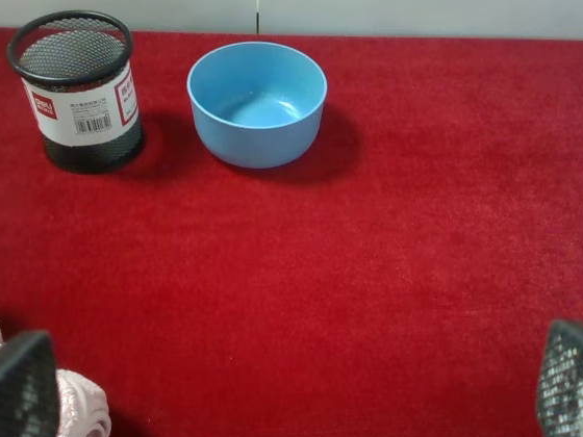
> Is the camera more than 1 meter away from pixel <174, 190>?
no
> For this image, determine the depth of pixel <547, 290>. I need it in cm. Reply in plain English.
In camera coordinates, pixel <547, 290> has a depth of 46.7 centimeters.
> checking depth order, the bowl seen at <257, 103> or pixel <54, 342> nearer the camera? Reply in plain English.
Out of the bowl seen at <257, 103> and pixel <54, 342>, closest to the camera is pixel <54, 342>.
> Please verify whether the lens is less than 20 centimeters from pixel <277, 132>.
no
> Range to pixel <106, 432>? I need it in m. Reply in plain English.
In camera coordinates, pixel <106, 432> has a depth of 0.349 meters.
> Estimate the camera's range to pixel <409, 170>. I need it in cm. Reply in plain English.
The camera sees pixel <409, 170> at a depth of 54.0 centimeters.
